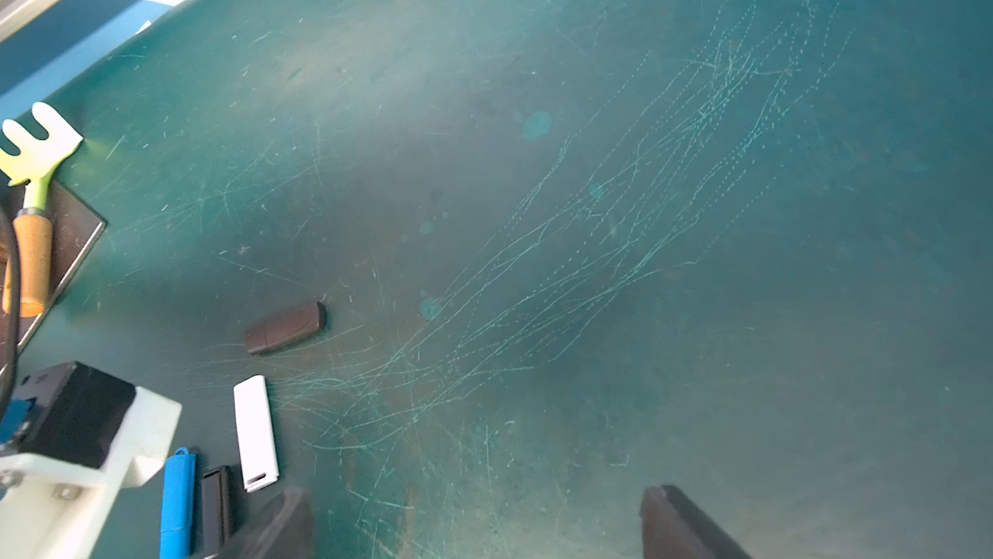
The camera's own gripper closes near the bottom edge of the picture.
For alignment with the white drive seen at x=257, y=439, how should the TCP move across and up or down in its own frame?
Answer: left by 12.3 cm and down by 10.1 cm
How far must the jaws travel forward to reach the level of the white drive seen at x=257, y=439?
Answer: 12.2 cm
